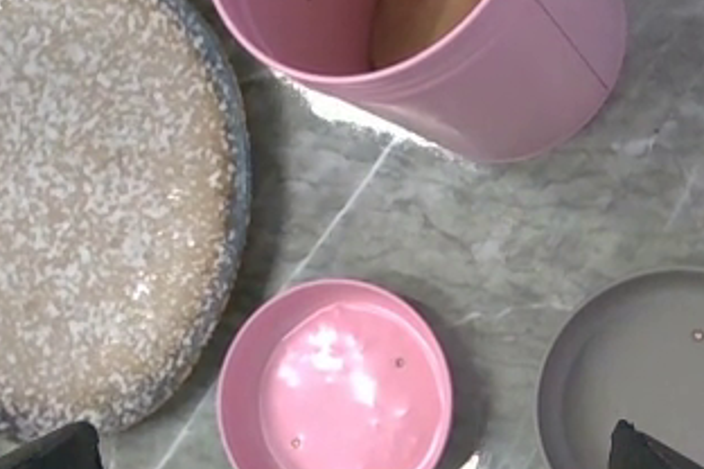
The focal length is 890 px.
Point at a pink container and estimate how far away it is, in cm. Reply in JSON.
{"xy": [335, 391], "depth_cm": 42.4}
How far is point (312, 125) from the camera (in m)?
0.435
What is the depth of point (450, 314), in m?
0.410
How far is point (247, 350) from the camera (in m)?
0.421
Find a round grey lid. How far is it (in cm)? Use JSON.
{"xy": [687, 352], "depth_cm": 36.7}
